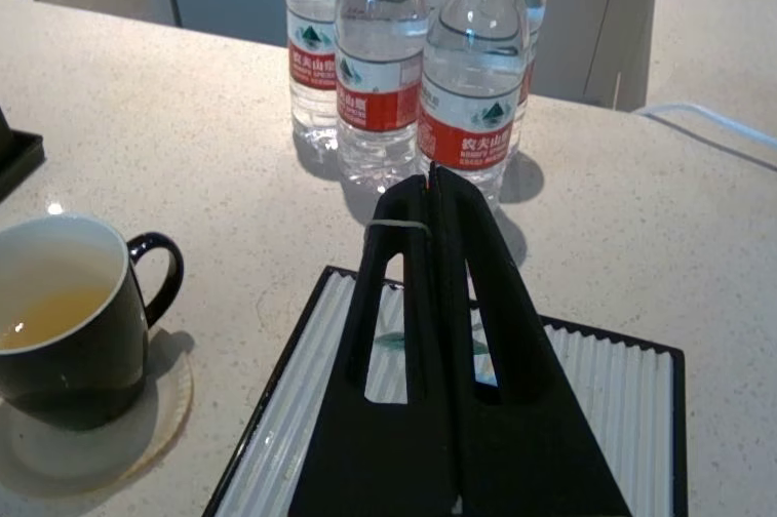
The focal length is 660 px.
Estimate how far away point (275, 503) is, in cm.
19.0
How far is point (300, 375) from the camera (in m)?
0.220
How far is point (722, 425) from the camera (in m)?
0.370
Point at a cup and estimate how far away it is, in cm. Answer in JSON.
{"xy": [50, 270], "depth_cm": 35.9}
